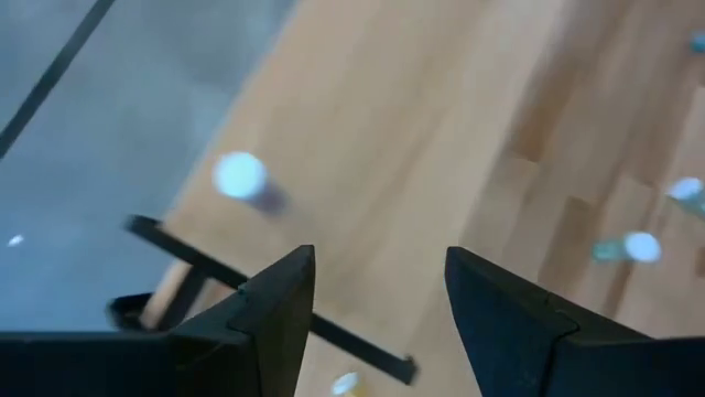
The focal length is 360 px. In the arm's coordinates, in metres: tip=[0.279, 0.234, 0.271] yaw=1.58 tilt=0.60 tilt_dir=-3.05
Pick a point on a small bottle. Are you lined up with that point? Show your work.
Small bottle: pixel (637, 247)
Spot straight below the gripper: (382, 279)
Offset right in the image ≈ 0.235 m
Offset up in the image ≈ 0.029 m
Image right, in the arm's axes = (cos(yaw), sin(yaw)) = (cos(1.58), sin(1.58)) = (-0.009, 1.000)
Image up, in the arm's axes = (-sin(yaw), cos(yaw)) = (-1.000, -0.009)
Move = offset right × image right + offset up × image up = 0.235 × (-0.009, 1.000) + 0.029 × (-1.000, -0.009) = (-0.031, 0.235) m
New position = tip + move = (0.279, 0.234) + (-0.031, 0.235) = (0.248, 0.469) m
Length of the move = √((-0.031)² + 0.235²) = 0.237 m
Lined up (within 0.02 m)? 0.237 ≥ 0.02, so no
